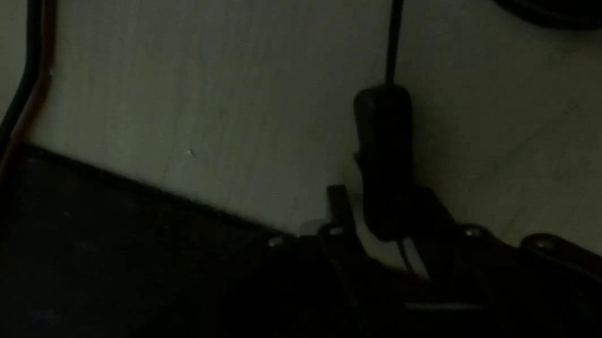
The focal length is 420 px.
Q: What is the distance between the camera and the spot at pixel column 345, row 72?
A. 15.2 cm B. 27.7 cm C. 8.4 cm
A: A.
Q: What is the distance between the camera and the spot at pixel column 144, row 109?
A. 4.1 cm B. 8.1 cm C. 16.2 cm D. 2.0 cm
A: C.
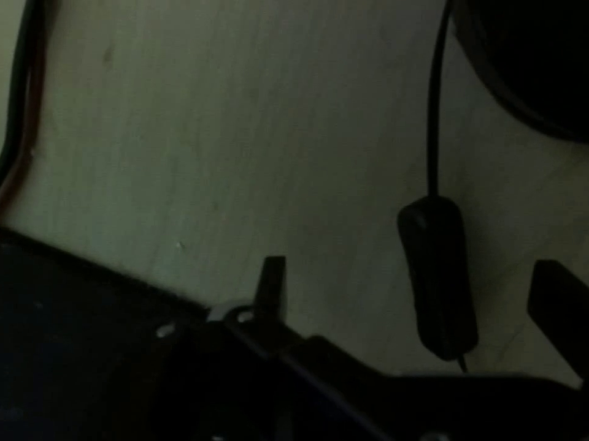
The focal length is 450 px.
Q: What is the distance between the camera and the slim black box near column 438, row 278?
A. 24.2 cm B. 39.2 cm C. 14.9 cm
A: C.
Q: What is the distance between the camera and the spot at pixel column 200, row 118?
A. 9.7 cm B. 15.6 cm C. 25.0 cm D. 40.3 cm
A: B.
